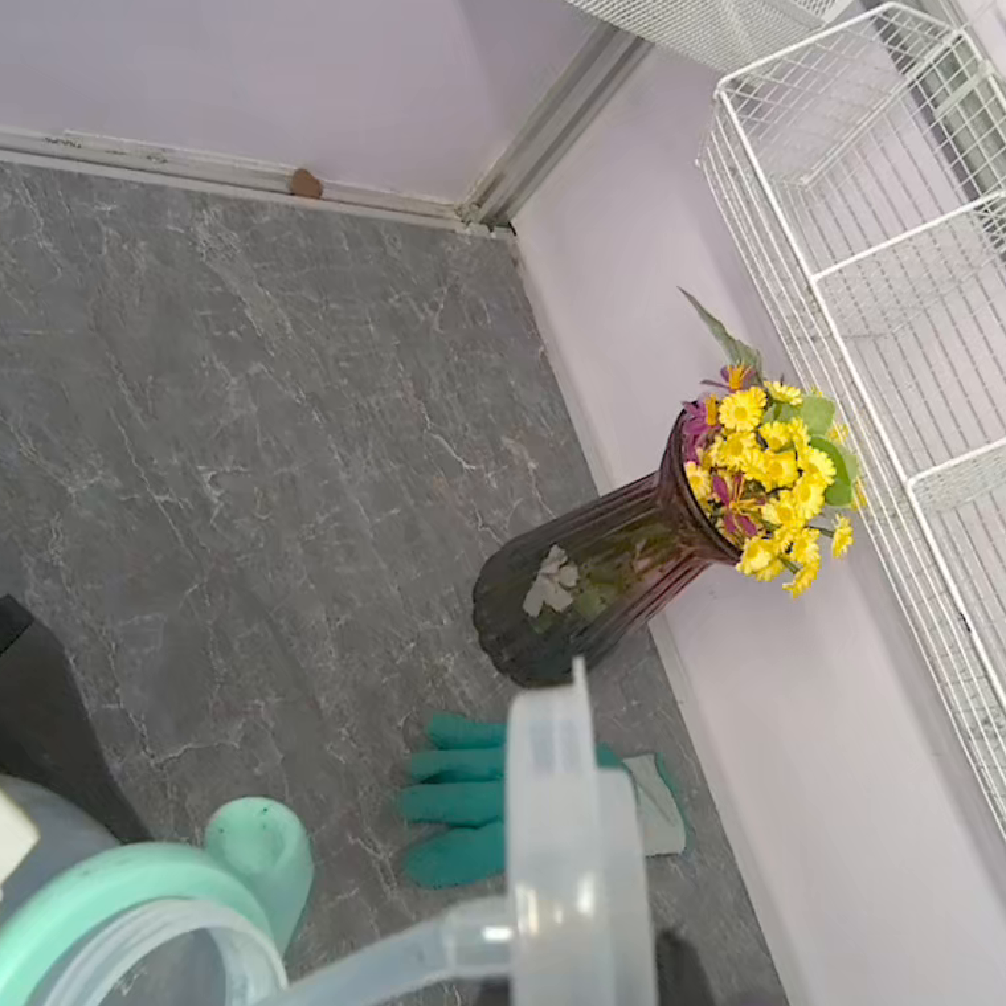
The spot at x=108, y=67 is 41 millimetres above the floor.
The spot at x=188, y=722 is 0 millimetres above the floor.
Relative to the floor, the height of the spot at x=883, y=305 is 268 millimetres.
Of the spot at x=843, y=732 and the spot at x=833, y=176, the spot at x=833, y=176 is higher.
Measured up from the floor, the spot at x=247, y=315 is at 0 millimetres.
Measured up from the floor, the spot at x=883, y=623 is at 178 millimetres.
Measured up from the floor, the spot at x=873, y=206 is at 290 millimetres.
